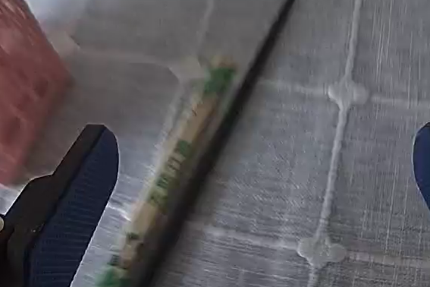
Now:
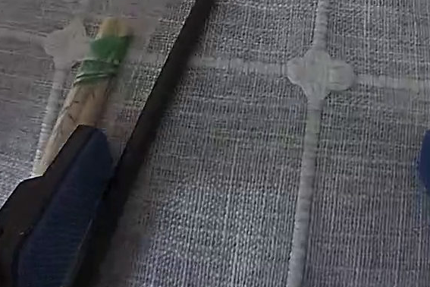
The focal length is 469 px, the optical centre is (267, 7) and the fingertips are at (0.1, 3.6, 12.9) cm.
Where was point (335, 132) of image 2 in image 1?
[355, 128]
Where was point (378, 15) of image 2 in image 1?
[386, 60]
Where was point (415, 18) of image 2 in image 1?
[411, 62]
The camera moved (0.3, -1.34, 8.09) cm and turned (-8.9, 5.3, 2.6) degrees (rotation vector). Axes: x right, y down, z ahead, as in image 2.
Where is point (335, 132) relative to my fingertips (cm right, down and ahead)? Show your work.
Same point in image 1: (355, 128)
Lens distortion: small
With the camera's turn undone = (355, 128) rotated by (8.9, -5.3, -2.6) degrees = (312, 49)
Disparity in y = 49 - 132 = -83 px
Pixels from centre = 49 - 7 = 42 px
Depth = (focal length × move down - pixels from centre × move ahead) / disparity = (469 × (-1.34) - 42 × 8.09) / (-83) = (-628.46 - 339.78) / (-83) = -968.24 / (-83) = 11.7 cm
Right of the camera = (x - centre x) × depth / focal length = (335 - 267) × 11.7 / 469 = 1.7 cm
Down from the camera = (y - centre y) × depth / focal length = (132 - 7) × 11.7 / 469 = 3.1 cm
From the fingertips = (right, down, depth) - fingertips = (1.7, 3.1, 11.7) - (0.1, 3.6, 12.9) = (1.6, -0.5, -1.2) cm
Between the fingers? yes
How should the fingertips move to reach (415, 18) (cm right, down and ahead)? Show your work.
Same point in image 1: (411, 62)
Lens distortion: small
With the camera's turn undone = (411, 62) rotated by (8.9, -5.3, -2.6) degrees = (365, -17)
Disparity in x = 365 - 415 = -50 px
Pixels from centre = 365 - 267 = 98 px
Depth = (focal length × move right - pixels from centre × move ahead) / disparity = (469 × 0.3 - 98 × 8.09) / (-50) = (140.7 - 792.82) / (-50) = -652.12 / (-50) = 13.0 cm
Right of the camera ≈ 4.3 cm
Down from the camera ≈ 0.3 cm
From the fingertips = (right, down, depth) - fingertips = (4.3, 0.3, 13.0) - (0.1, 3.6, 12.9) = (4.2, -3.3, 0.1) cm
Between the fingers? no
